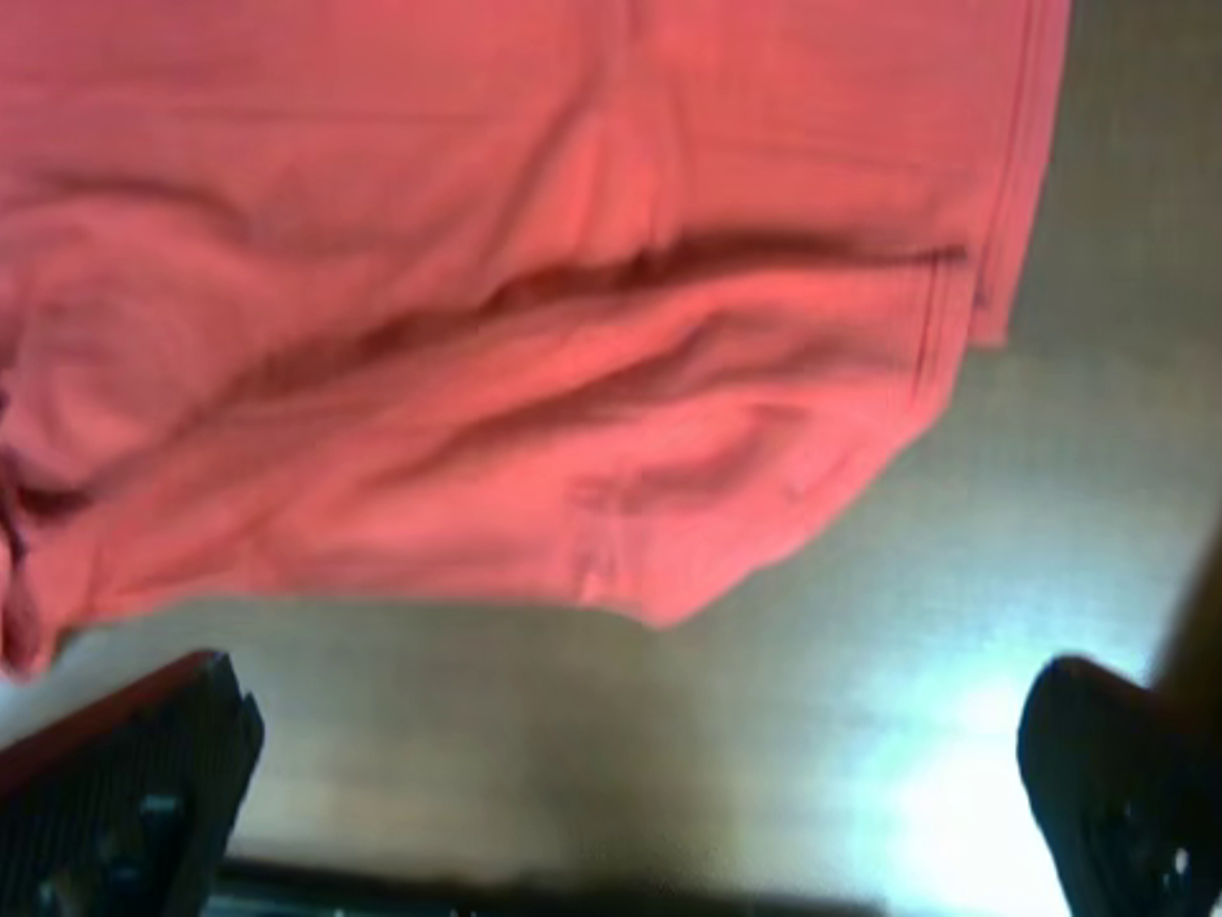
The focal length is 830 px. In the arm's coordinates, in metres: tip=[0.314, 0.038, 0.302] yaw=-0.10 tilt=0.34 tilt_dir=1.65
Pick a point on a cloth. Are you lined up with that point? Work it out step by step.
Cloth: pixel (434, 296)
Spot straight below the gripper: (678, 477)
Gap right in the image ≈ -0.115 m
Gap up in the image ≈ 0.081 m
Image right, in the arm's axes = (cos(yaw), sin(yaw)) = (cos(-0.10), sin(-0.10)) = (0.995, -0.100)
Image up, in the arm's axes = (-sin(yaw), cos(yaw)) = (0.100, 0.995)
Move = gap right * image right + gap up * image up = -0.115 * (0.995, -0.100) + 0.081 * (0.100, 0.995) = (-0.106, 0.092) m
Goal = tip + move = (0.314, 0.038) + (-0.106, 0.092) = (0.208, 0.130) m
Distance to move = sqrt((-0.106)^2 + 0.092^2) = 0.140 m
Lined up (within 0.02 m)? 0.140 >= 0.02, so no
